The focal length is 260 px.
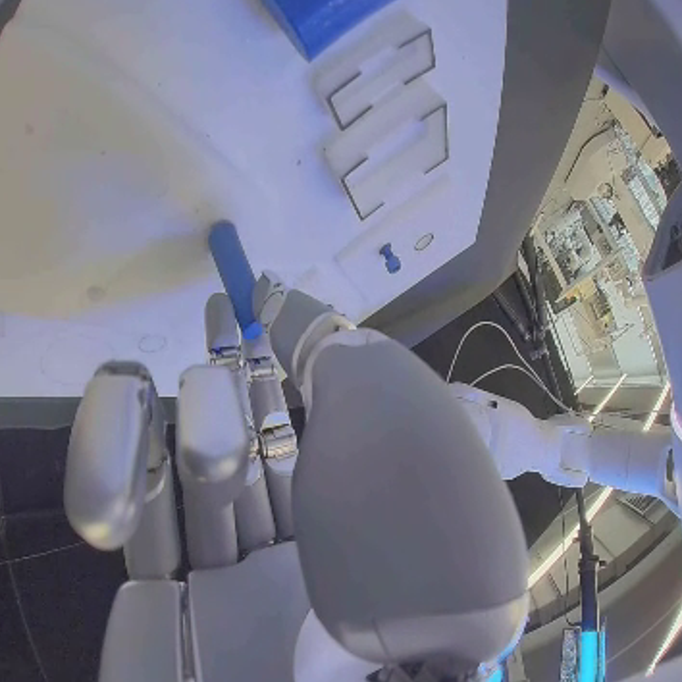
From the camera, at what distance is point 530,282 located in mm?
642

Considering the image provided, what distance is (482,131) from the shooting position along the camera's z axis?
16.7 centimetres

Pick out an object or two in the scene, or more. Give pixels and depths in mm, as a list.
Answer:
- slim blue cylindrical peg (232, 276): 121 mm

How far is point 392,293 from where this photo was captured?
0.33 meters

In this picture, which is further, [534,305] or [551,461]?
[534,305]

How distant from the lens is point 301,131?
0.12 metres

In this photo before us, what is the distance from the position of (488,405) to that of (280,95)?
15.53 inches

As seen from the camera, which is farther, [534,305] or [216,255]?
[534,305]

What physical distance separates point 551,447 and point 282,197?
1.719 ft

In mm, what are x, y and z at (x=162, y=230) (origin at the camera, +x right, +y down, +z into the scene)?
(-95, -51, 118)

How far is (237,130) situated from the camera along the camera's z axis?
0.10 m

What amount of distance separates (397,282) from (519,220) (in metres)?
0.23

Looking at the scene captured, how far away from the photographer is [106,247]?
0.334ft

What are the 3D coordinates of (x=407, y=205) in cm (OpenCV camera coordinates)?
(5.4, -8.8, 20.0)

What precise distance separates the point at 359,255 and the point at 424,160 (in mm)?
96

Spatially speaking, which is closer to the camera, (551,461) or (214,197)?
(214,197)

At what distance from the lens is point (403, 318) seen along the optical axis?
45.1 cm

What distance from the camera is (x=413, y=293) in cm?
37.7
